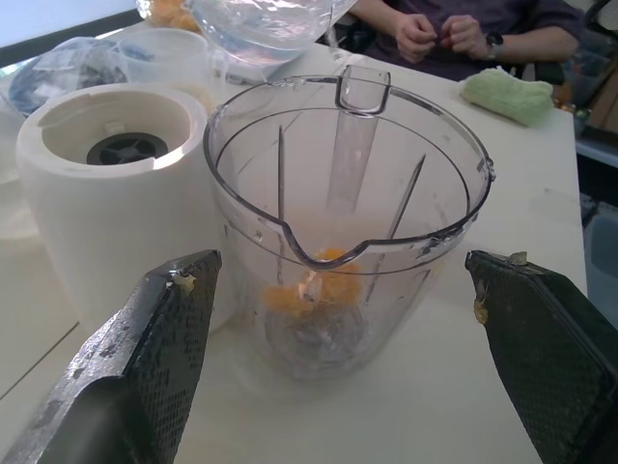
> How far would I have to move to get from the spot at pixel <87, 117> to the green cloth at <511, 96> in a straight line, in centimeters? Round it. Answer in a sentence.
The Euclidean distance from the spot at pixel <87, 117> to the green cloth at <511, 96> measures 59 cm.
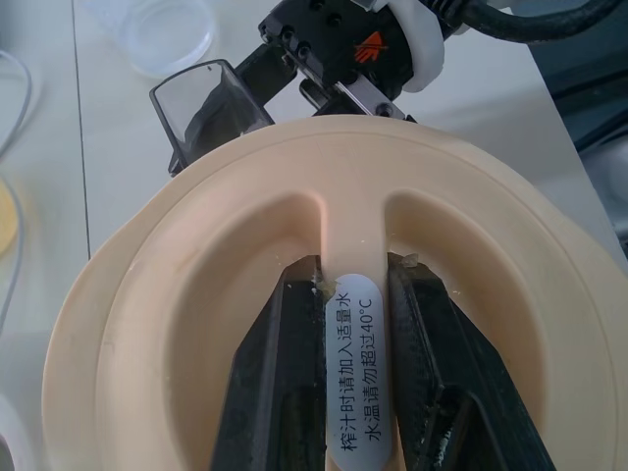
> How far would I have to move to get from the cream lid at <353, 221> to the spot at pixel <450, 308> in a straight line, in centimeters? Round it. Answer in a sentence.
The Euclidean distance from the cream lid at <353, 221> to the spot at pixel <450, 308> measures 4 cm.
